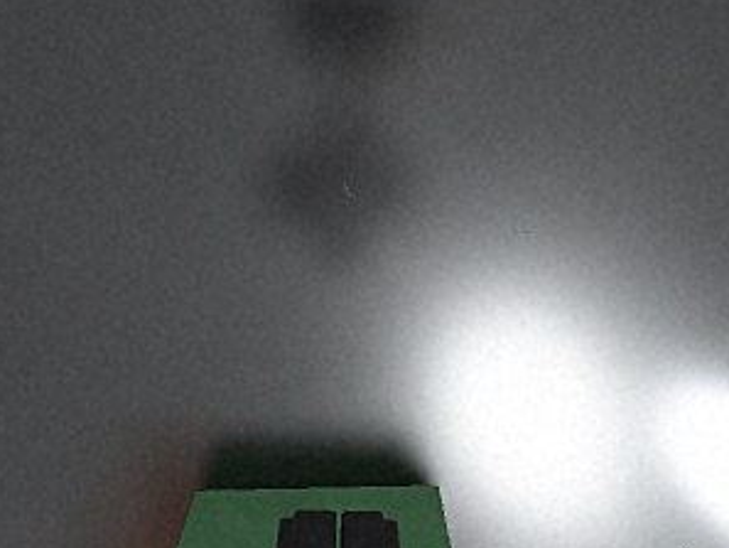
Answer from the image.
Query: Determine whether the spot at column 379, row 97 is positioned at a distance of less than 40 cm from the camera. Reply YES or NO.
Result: YES
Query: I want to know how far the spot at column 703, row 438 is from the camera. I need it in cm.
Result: 20.8 cm
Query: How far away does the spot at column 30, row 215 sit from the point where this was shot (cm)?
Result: 16.5 cm
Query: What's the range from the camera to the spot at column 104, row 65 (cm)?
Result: 15.0 cm
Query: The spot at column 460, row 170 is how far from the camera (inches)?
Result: 6.5 in
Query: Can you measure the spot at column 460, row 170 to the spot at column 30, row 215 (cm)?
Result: 13.1 cm
